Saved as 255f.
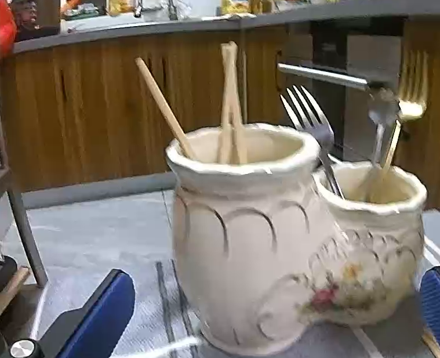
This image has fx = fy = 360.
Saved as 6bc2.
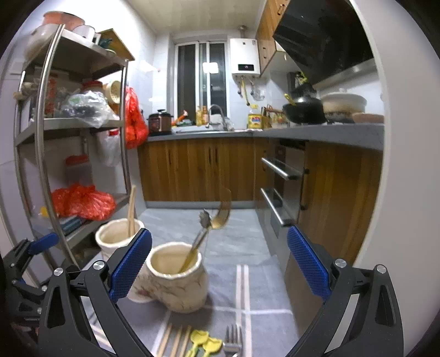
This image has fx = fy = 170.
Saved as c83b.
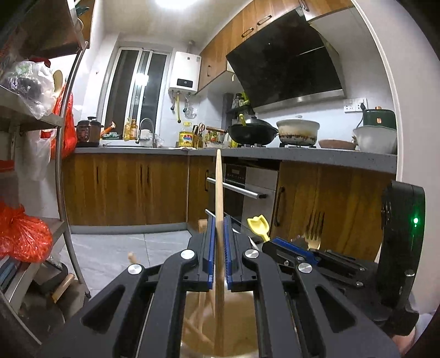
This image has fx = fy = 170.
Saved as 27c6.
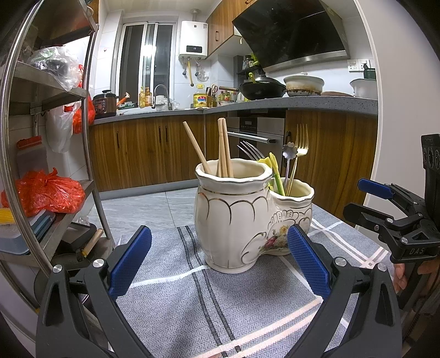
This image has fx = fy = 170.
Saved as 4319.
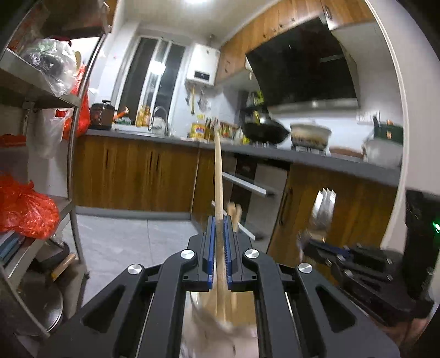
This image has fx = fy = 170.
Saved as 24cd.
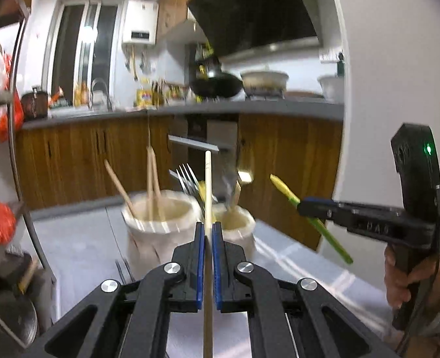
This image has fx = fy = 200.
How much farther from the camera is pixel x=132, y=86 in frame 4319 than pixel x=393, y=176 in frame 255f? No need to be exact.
145 cm
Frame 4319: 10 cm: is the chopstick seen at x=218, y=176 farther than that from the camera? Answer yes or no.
yes
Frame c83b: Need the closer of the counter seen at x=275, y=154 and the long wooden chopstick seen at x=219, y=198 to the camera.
the long wooden chopstick
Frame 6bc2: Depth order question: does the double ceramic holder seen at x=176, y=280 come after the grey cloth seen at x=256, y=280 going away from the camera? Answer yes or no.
no
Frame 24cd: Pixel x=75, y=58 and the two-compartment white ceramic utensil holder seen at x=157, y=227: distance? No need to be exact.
approximately 233 cm
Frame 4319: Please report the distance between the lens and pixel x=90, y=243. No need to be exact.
approximately 90 cm
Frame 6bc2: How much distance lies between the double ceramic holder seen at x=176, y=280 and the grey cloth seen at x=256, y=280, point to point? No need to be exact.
approximately 17 cm
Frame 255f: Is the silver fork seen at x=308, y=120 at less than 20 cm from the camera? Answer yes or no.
no
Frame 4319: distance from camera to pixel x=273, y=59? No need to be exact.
approximately 102 cm
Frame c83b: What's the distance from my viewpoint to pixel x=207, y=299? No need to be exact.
approximately 12 cm
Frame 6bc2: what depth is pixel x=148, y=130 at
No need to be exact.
approximately 164 cm
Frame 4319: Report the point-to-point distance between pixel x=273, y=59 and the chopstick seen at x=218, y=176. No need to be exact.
approximately 135 cm
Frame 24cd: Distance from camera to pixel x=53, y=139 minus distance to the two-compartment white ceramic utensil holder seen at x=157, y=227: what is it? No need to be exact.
approximately 89 cm
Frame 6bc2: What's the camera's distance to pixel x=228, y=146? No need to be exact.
approximately 158 cm
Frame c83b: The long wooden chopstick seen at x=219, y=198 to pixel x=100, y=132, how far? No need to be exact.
approximately 208 cm
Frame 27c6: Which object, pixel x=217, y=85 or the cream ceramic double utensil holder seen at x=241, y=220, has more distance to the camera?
pixel x=217, y=85
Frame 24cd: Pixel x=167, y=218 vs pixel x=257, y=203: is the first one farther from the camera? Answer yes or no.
no
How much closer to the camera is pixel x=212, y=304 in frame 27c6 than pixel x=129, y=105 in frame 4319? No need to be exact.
159 cm
